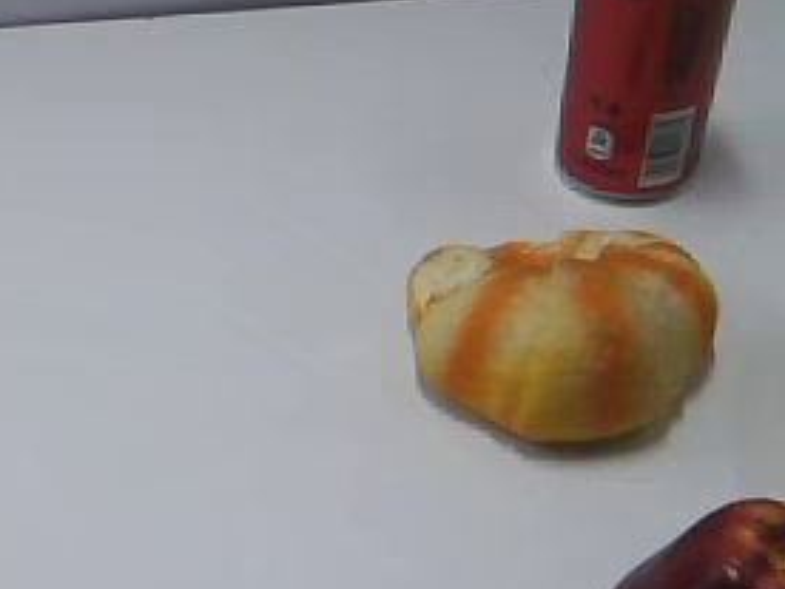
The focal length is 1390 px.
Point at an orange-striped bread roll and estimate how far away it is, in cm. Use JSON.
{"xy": [575, 340], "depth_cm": 43.3}
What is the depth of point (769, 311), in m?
0.498
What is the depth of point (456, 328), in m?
0.457
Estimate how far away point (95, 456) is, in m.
0.467
